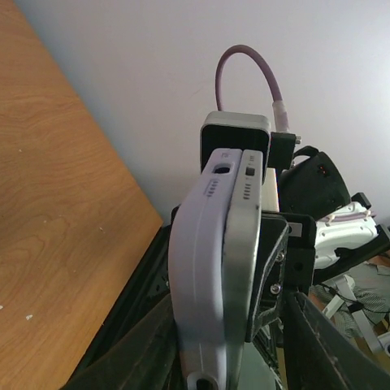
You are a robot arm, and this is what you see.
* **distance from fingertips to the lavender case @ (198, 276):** 1.0 inches
